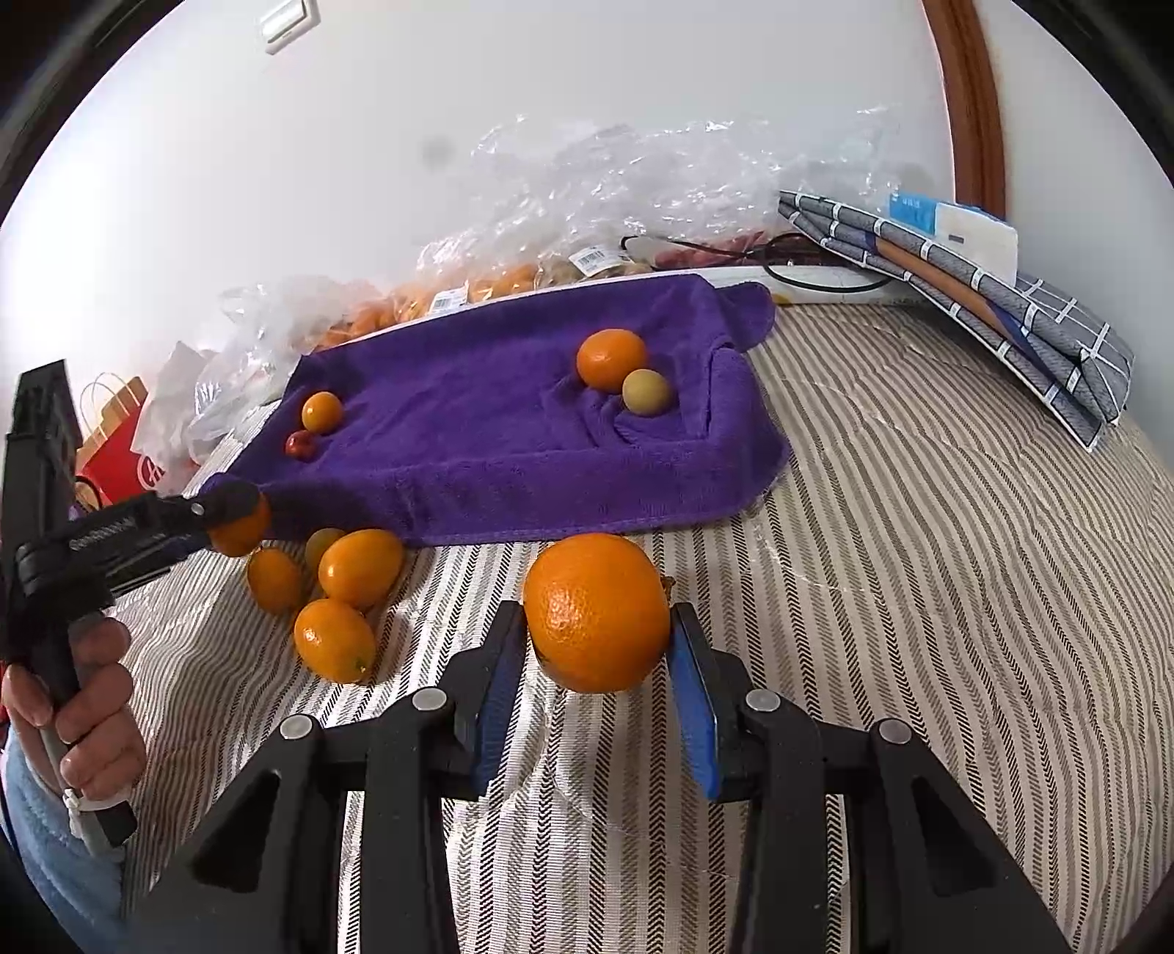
| width of the smooth orange at pixel 593,594 in scene | 3.5 centimetres |
| more remote of the small red fruit at pixel 299,445 and the striped bedspread at pixel 963,574 | The small red fruit |
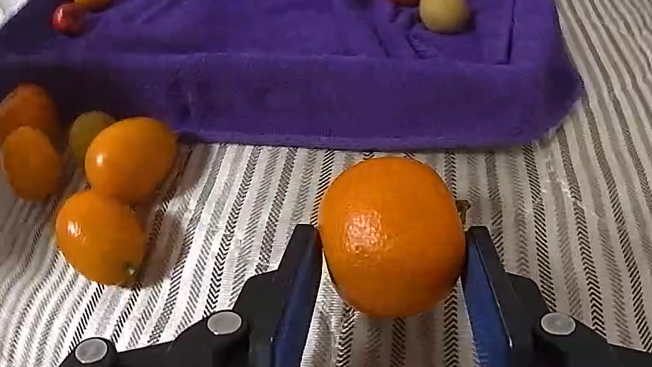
| more remote of the smooth orange at pixel 388,218 and the purple towel at pixel 245,26 | The purple towel |
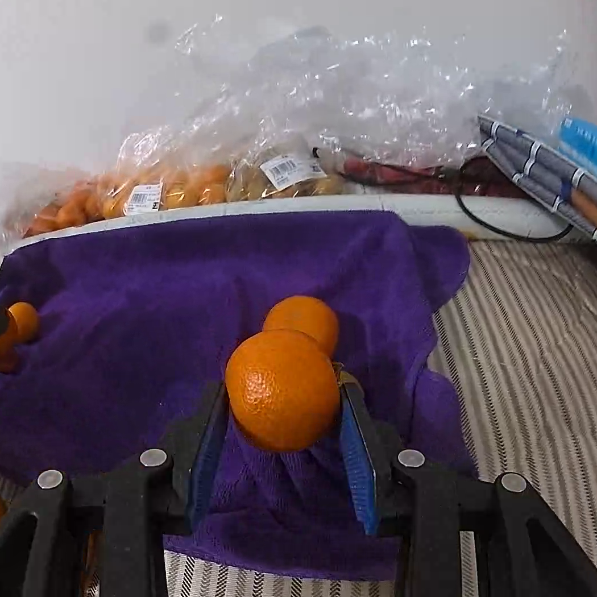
| more remote of the purple towel at pixel 144,312 and the smooth orange at pixel 280,378 | The purple towel |
